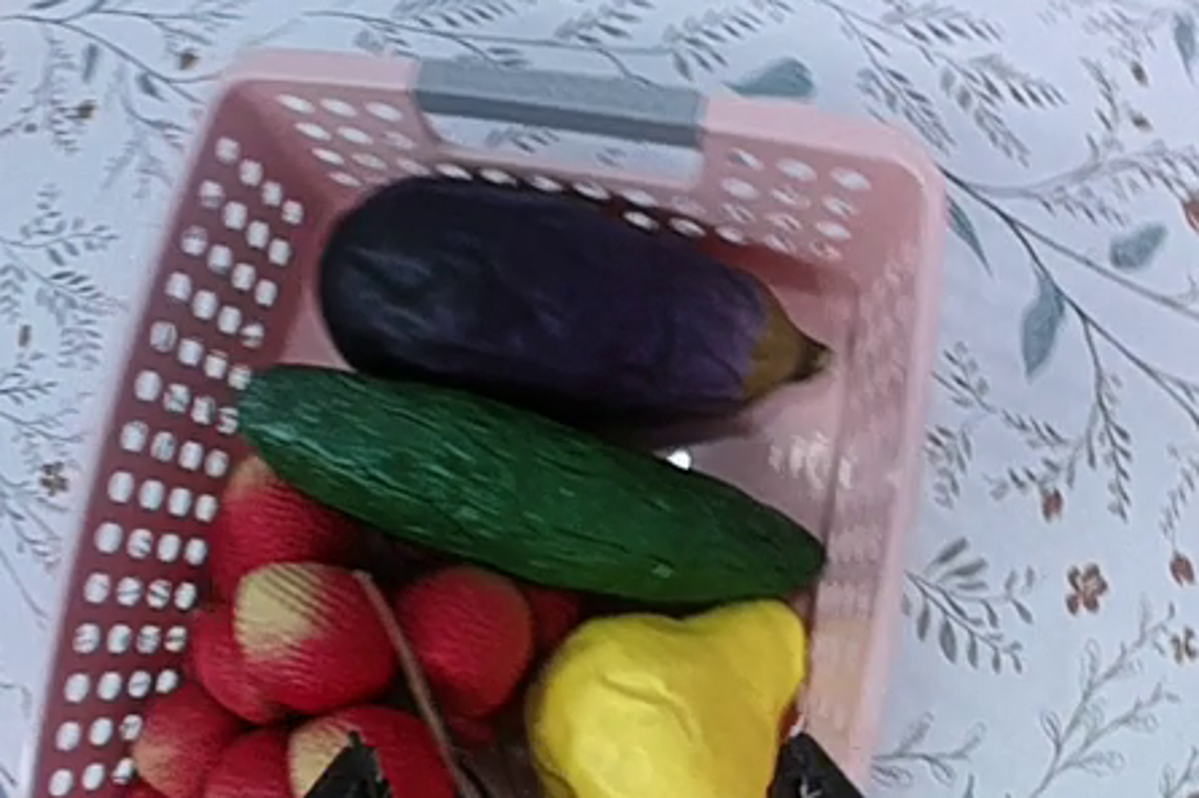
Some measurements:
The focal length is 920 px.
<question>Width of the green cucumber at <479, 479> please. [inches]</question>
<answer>1.5 inches</answer>
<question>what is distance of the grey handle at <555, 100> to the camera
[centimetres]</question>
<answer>23.7 centimetres</answer>
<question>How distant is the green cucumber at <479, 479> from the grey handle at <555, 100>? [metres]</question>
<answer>0.099 metres</answer>
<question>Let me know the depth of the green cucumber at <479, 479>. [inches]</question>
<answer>8.7 inches</answer>
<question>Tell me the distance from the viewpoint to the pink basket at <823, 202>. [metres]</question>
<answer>0.248 metres</answer>
